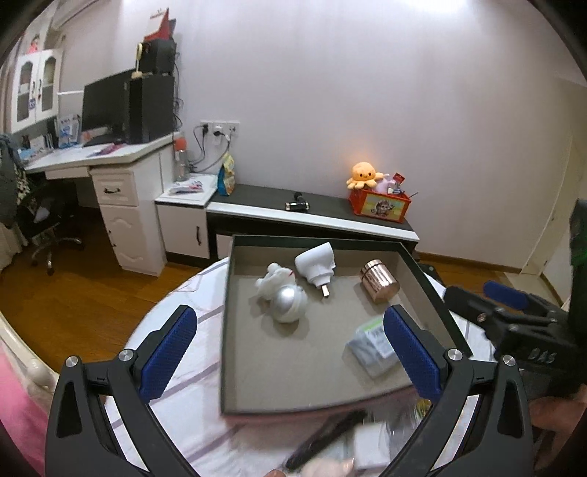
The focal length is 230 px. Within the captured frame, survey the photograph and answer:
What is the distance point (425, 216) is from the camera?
1.465 m

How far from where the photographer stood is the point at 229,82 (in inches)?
40.30

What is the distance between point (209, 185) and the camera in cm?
120.6

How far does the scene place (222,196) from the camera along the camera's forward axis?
47.87 inches

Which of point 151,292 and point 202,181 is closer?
point 151,292

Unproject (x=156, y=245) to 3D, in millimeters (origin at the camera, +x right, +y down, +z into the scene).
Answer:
(-750, 24, 1130)

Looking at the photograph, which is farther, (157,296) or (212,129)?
(212,129)

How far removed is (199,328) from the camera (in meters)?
0.244

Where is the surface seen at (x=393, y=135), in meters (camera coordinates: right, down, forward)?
(0.642, -0.649, 1.167)

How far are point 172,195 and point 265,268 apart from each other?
3.260ft

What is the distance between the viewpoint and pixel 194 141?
121.2 centimetres

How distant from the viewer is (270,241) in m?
0.325

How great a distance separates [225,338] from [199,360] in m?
0.053

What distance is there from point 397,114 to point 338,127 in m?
0.387

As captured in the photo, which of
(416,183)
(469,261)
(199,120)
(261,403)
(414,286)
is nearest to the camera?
(261,403)

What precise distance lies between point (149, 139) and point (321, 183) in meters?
1.045

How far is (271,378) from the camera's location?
20.6 centimetres

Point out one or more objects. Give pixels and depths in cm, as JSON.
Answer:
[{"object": "round table", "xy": [183, 385], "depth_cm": 18.0}]
